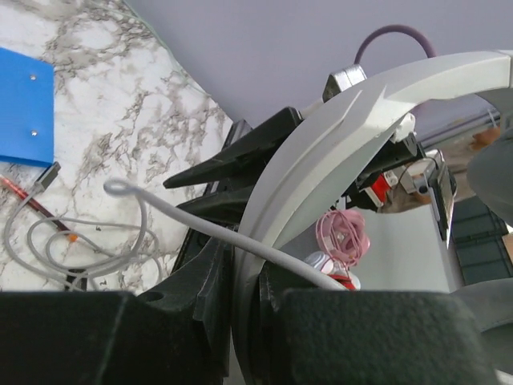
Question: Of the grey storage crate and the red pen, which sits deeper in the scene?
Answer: The grey storage crate.

